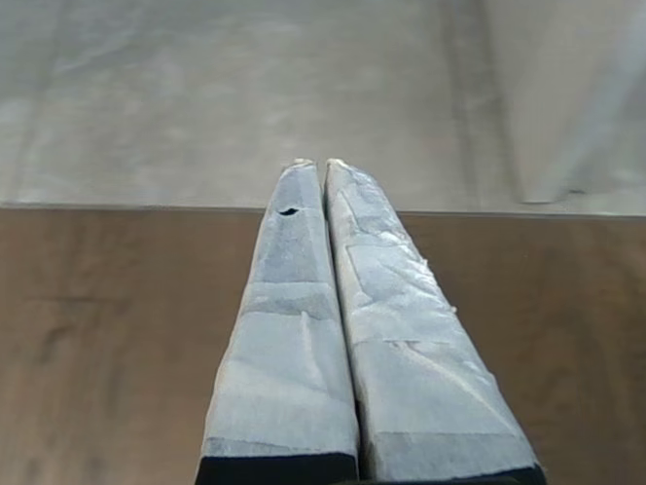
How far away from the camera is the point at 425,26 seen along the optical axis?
98.1 centimetres

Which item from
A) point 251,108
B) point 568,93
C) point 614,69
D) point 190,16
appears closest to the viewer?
point 614,69

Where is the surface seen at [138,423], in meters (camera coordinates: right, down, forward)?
(-0.202, 0.196, 0.685)

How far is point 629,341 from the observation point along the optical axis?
761 millimetres

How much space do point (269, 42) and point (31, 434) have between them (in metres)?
0.629

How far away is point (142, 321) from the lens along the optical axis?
0.737 metres

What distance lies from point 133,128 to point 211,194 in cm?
15.9

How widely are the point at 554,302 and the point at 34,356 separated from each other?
607 mm

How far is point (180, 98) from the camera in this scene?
892 millimetres

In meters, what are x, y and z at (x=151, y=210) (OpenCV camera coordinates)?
(-0.223, -0.041, 0.806)

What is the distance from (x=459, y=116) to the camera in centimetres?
90.2

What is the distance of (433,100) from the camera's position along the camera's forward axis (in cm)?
91.4

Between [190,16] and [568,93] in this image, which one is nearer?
[568,93]

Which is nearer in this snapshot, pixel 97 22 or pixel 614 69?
pixel 614 69

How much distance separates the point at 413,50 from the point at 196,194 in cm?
40.1

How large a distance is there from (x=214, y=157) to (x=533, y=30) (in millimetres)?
433

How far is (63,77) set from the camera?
2.962 ft

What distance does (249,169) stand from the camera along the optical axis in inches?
33.14

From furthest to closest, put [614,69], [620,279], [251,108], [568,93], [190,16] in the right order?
[190,16] → [251,108] → [620,279] → [568,93] → [614,69]

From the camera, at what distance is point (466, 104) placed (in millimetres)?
912

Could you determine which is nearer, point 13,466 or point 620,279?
point 13,466

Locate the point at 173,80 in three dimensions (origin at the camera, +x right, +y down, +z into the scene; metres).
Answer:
(-0.220, -0.238, 0.910)

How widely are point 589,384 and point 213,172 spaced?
1.682 ft
